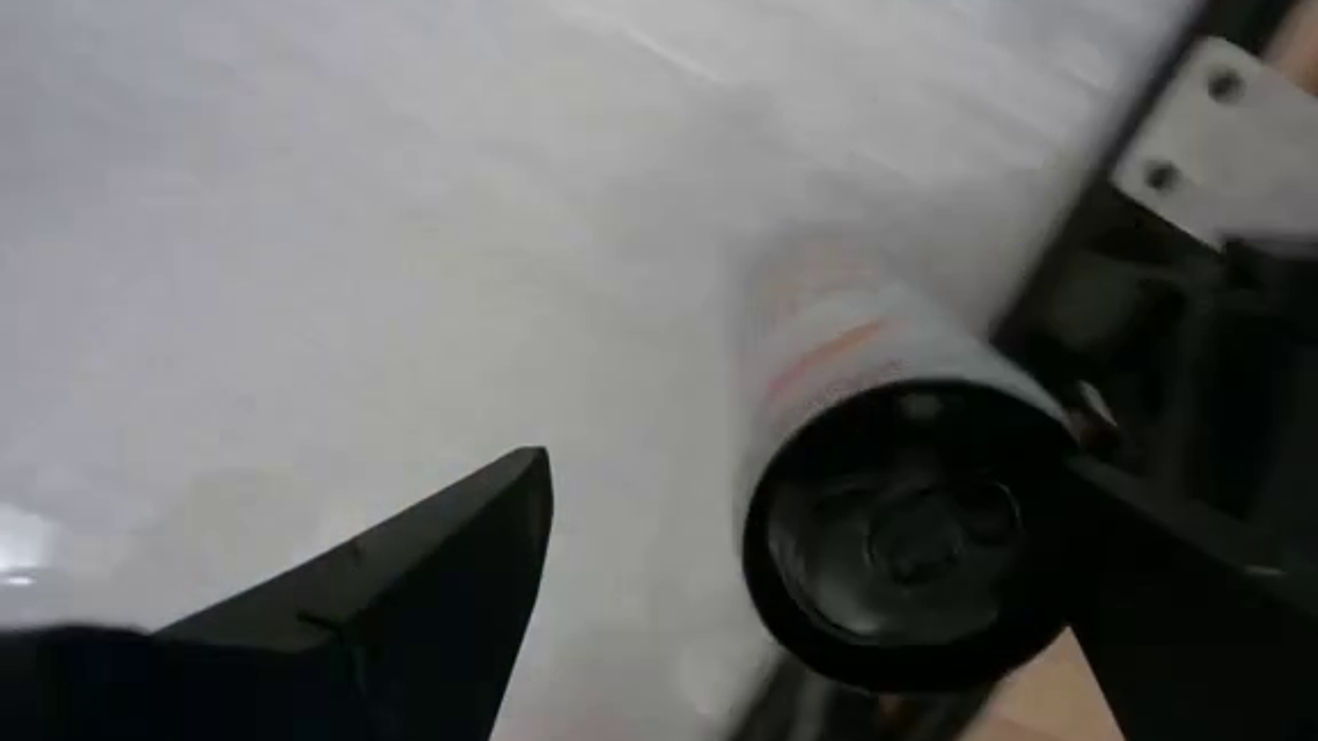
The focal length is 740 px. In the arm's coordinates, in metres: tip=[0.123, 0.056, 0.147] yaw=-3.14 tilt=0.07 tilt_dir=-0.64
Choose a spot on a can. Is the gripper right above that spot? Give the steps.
Can: pixel (902, 499)
Where the gripper would land: (800, 476)
Gap right in the picture ≈ 0.015 m
Gap up in the picture ≈ -0.002 m
Picture right, in the arm's axes = (cos(yaw), sin(yaw)) = (cos(-3.14), sin(-3.14)) = (-1.000, -0.002)
Picture up, in the arm's axes = (-sin(yaw), cos(yaw)) = (0.002, -1.000)
Move = gap right × picture right + gap up × picture up = 0.015 × (-1.000, -0.002) + (-0.002) × (0.002, -1.000) = (-0.015, 0.002) m
Target = tip + move = (0.123, 0.056) + (-0.015, 0.002) = (0.108, 0.058) m
Length of the move = √((-0.015)² + 0.002²) = 0.015 m
Lined up (within 0.02 m)? 0.015 < 0.02, so yes
